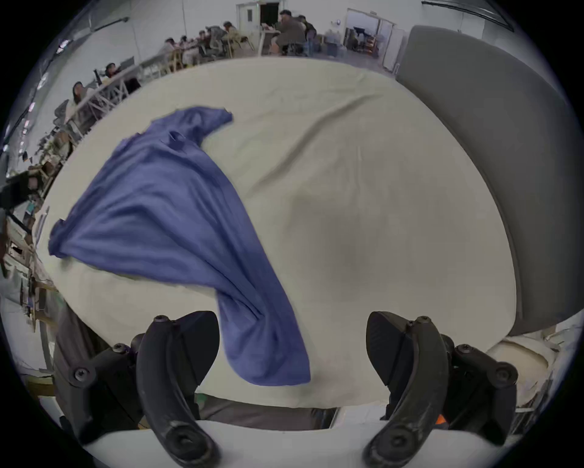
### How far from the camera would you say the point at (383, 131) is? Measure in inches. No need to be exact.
12

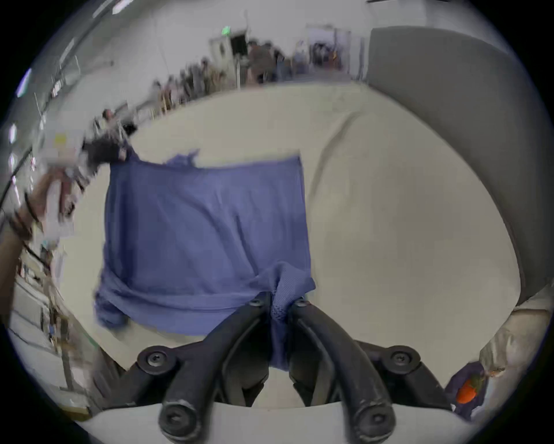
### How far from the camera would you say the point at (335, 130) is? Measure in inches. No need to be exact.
17

